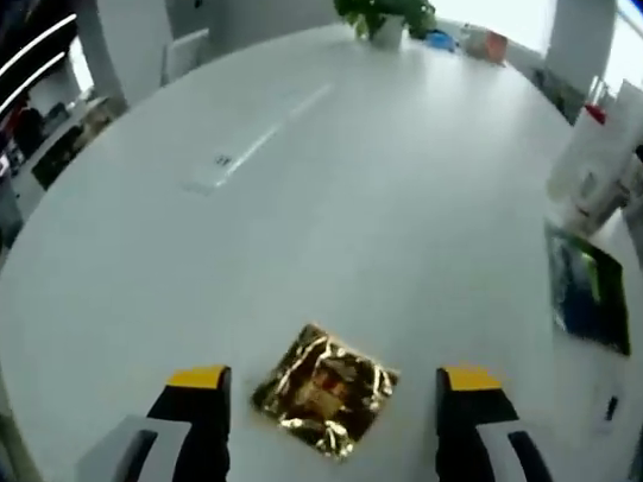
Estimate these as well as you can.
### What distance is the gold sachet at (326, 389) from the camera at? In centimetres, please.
12.4cm.

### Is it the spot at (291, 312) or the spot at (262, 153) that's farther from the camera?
The spot at (262, 153).

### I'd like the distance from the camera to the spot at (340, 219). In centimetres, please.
19.6cm.

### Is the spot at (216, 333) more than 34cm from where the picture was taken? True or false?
False.

